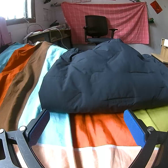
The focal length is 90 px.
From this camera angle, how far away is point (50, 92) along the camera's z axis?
0.215 m

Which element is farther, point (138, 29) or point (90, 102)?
point (138, 29)

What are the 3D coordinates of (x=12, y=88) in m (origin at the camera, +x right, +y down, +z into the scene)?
(-0.322, 0.019, 0.301)

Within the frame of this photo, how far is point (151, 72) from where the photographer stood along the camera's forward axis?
18.4 cm

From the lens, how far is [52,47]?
573 millimetres

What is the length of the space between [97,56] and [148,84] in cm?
15.7

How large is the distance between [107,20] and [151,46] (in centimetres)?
124.5

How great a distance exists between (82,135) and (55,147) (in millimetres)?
78

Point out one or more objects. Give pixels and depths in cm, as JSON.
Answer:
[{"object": "chair", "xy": [96, 29], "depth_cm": 143.1}, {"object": "bed", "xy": [99, 131], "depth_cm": 20.4}, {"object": "jacket", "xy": [108, 79], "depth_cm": 19.3}]

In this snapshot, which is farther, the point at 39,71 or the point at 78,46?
the point at 78,46

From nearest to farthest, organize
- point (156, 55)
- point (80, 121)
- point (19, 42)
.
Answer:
1. point (80, 121)
2. point (19, 42)
3. point (156, 55)

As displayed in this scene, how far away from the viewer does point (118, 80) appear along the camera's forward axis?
0.610 feet

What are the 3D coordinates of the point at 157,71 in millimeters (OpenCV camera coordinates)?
(214, -37, 188)

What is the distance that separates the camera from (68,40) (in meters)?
1.780

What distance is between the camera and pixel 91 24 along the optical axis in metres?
1.367

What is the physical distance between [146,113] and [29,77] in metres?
0.495

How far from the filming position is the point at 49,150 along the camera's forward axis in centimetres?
15.4

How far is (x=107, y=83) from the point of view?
190 millimetres
